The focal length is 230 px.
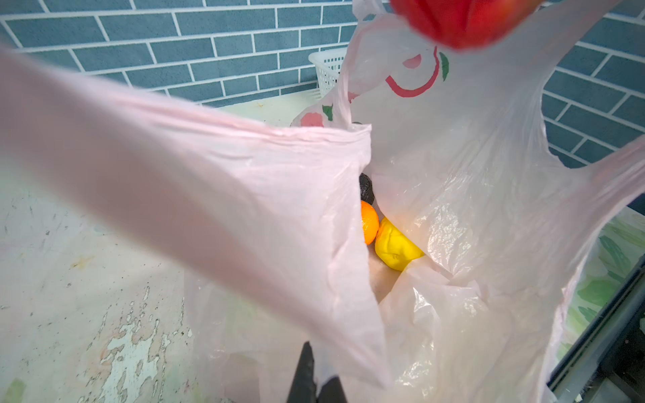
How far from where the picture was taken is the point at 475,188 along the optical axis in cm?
21.7

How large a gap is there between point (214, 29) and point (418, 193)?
0.554 meters

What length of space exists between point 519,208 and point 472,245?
49mm

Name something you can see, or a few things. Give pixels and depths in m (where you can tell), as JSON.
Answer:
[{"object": "dark avocado", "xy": [366, 188]}, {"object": "yellow round fruit", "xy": [394, 247], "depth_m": 0.267}]

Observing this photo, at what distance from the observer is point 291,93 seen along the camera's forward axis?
676 millimetres

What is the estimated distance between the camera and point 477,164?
21.1cm

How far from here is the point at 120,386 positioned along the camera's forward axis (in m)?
0.215

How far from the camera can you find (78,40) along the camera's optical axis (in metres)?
0.415

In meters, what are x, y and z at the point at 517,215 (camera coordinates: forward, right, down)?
(0.197, 0.177, -0.001)

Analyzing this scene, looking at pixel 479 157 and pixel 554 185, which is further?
pixel 479 157

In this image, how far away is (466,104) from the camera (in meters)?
0.198

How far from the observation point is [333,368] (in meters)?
0.081

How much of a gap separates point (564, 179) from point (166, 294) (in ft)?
1.310

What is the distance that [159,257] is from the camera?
0.305 metres

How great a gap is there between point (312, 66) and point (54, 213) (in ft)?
2.111

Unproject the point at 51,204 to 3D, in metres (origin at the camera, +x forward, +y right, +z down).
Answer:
(0.352, -0.413, -0.019)

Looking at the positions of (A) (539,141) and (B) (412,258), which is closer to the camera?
(A) (539,141)

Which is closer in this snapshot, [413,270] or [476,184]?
[476,184]
